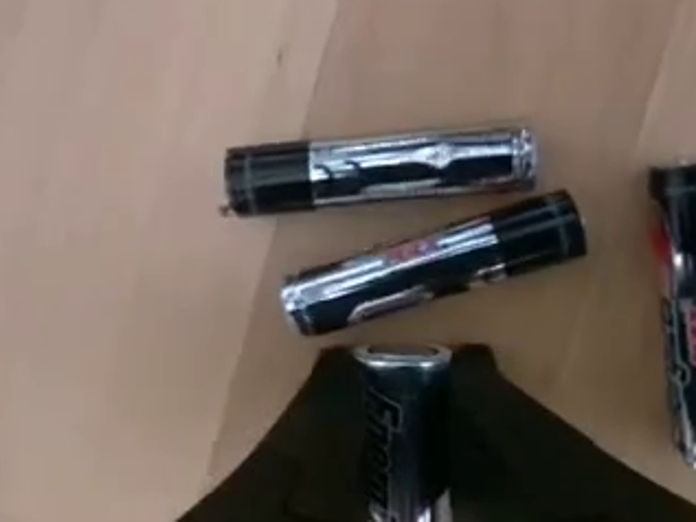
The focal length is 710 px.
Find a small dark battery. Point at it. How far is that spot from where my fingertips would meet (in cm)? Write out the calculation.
Where the fingertips would meet: at (418, 388), depth ≈ 11.0 cm
Small dark battery: at (290, 176), depth ≈ 8.4 cm
Ahead = object depth - fingertip depth = 8.4 - 11.0 = -2.6 cm
Right of the fingertips ≈ -1.7 cm
Down from the fingertips ≈ -2.9 cm
Straight-line distance = √(ahead² + right² + down²) = √((-2.6)² + (-1.7)² + (-2.9)²) = 4.2 cm
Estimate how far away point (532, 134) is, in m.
0.083
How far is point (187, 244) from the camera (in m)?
0.090
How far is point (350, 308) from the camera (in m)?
0.087
